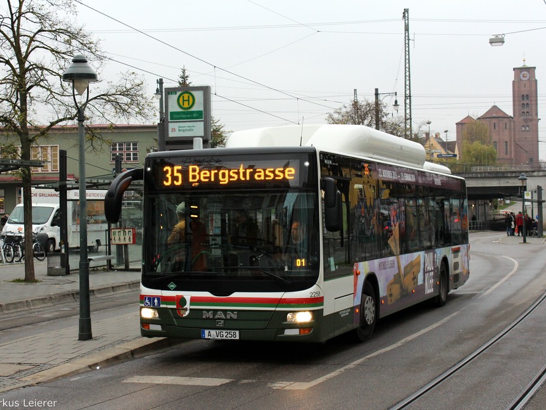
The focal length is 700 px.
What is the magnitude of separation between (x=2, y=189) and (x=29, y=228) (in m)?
44.2

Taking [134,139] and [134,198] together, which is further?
[134,139]

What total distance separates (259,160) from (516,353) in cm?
412

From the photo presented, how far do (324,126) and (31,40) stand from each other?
1123 centimetres

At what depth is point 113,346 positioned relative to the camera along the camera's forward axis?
369 inches

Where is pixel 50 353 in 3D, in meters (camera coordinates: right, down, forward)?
(-2.90, 1.93, 9.09)

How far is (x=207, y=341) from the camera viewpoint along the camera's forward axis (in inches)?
415

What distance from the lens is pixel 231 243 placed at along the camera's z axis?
8.36 m

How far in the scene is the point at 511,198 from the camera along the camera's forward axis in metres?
51.1

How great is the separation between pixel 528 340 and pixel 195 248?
16.5ft

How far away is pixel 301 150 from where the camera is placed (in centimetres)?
848

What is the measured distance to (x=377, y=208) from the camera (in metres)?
10.5

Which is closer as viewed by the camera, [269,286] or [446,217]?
[269,286]

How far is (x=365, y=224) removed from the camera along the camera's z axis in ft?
32.8

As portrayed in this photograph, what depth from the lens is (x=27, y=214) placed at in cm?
1889

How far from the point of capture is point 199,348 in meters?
9.96

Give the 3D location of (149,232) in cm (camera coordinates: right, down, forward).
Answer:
(-155, 35, 872)

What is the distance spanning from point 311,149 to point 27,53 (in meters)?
12.6

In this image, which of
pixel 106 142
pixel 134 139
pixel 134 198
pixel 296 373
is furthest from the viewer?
pixel 134 139

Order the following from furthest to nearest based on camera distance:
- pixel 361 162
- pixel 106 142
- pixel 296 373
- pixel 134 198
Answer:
pixel 134 198 > pixel 106 142 > pixel 361 162 > pixel 296 373

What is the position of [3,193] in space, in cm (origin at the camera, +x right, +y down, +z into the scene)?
(-2320, -100, 5996)

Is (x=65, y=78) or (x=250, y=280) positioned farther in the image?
(x=65, y=78)

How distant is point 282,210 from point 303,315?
127cm
